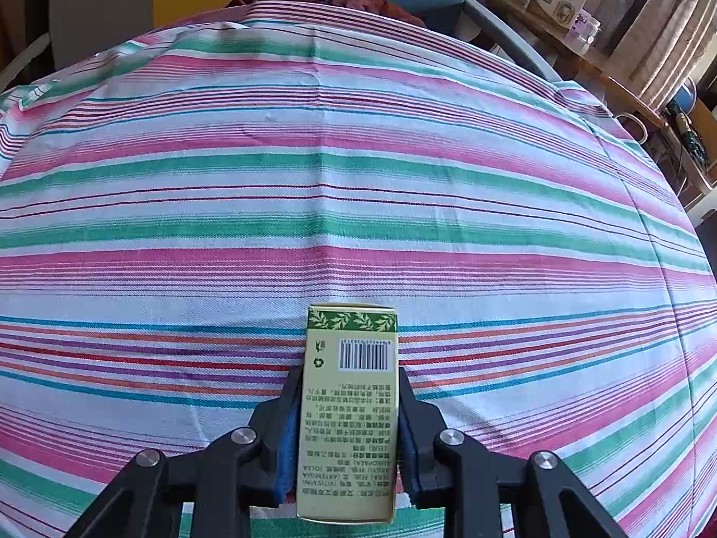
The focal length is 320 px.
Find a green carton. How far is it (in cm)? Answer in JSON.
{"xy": [351, 411], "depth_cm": 9.3}
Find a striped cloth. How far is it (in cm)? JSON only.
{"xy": [354, 197], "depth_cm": 16.4}
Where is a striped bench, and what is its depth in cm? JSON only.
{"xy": [354, 161], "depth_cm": 17.5}
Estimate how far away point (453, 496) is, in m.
0.061
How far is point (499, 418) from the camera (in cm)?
12.6
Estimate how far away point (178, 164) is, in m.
0.156
